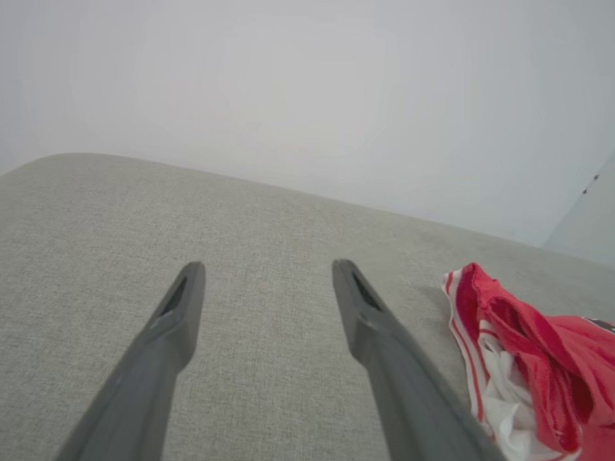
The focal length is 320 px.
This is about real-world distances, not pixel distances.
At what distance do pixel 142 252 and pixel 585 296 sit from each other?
1.745ft

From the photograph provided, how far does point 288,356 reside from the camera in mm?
235

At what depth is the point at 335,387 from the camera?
0.741 feet

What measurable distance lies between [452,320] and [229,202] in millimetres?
273

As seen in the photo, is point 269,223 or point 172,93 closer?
point 269,223

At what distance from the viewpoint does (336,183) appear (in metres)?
0.70

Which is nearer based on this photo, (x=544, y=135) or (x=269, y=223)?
(x=269, y=223)

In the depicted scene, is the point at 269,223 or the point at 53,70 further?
the point at 53,70

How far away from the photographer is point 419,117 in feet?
2.10

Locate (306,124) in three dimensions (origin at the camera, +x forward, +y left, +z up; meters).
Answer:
(0.625, 0.003, 0.206)

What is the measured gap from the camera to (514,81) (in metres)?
0.62

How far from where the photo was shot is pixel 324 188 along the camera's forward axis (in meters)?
0.70

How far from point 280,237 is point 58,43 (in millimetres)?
540

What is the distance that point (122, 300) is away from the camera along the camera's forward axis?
0.762 feet

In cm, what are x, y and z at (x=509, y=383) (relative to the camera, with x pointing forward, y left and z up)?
(24.0, -14.0, -10.7)

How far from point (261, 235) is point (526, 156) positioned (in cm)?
63.6

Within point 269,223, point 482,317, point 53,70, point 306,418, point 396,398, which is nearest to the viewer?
point 396,398

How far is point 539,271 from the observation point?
46.6cm

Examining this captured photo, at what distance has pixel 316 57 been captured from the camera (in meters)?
0.56

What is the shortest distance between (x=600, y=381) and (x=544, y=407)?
0.04 m

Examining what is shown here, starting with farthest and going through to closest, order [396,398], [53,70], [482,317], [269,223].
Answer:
1. [53,70]
2. [269,223]
3. [482,317]
4. [396,398]

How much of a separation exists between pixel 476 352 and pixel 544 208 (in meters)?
0.66

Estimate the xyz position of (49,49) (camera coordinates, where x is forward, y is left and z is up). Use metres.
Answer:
(0.498, 0.450, 0.319)
